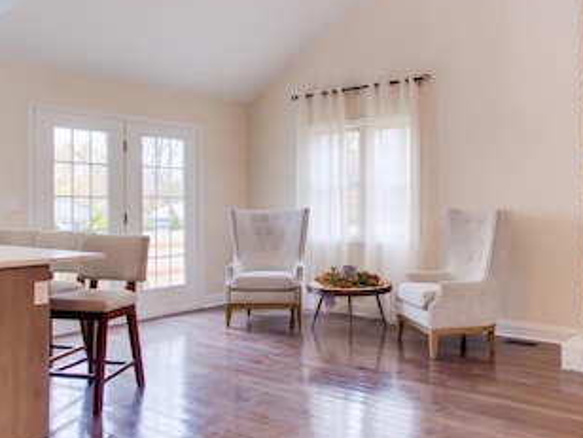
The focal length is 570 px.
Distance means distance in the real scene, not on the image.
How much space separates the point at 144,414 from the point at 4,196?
8.48 ft

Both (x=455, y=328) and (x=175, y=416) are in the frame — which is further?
(x=455, y=328)

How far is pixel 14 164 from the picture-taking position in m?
4.99

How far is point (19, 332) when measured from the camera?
2.90 m

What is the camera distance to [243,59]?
5.99 meters

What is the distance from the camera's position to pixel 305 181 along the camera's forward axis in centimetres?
616

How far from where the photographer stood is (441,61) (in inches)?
206

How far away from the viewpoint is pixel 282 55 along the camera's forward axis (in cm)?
617

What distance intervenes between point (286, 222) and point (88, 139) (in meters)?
2.06

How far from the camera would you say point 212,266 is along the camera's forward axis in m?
6.64

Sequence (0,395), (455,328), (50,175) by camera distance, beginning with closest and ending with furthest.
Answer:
(0,395) < (455,328) < (50,175)

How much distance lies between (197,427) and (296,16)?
4.01 m

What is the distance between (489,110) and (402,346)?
2.18m

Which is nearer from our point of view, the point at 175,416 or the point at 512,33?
the point at 175,416

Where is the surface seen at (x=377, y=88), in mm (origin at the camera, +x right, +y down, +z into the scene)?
(866, -1302, 5612)

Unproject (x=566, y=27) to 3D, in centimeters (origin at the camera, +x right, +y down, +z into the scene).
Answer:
(227, -157, 452)

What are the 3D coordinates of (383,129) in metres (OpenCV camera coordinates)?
(0.91, -0.88, 5.54)

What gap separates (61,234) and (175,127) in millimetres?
2543

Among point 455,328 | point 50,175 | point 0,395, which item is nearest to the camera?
point 0,395

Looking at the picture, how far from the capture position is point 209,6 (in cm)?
502

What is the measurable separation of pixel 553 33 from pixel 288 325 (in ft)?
11.5

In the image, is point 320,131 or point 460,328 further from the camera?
point 320,131

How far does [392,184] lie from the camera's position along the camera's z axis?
18.0 ft
